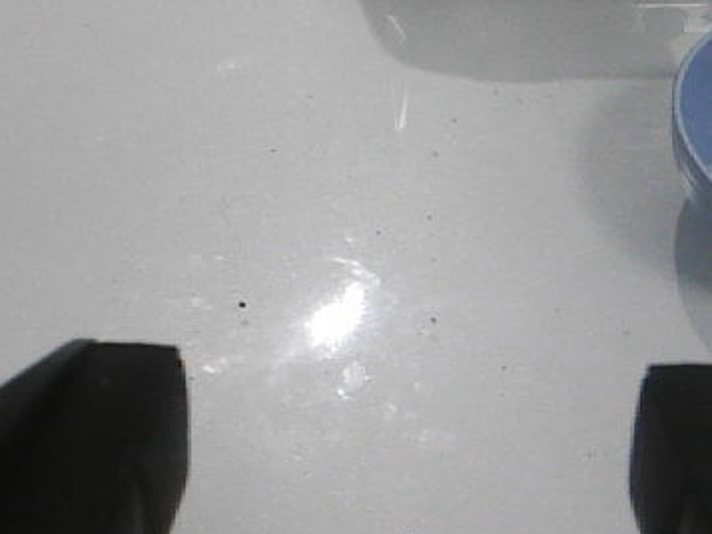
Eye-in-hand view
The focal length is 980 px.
lens-to-pixel [489, 495] distance - 14.0 inches
line length pixel [489, 495] to pixel [553, 437] - 1.3 inches
pixel [679, 321] camera range - 15.4 inches
pixel [679, 321] → pixel [20, 439] length - 13.3 inches
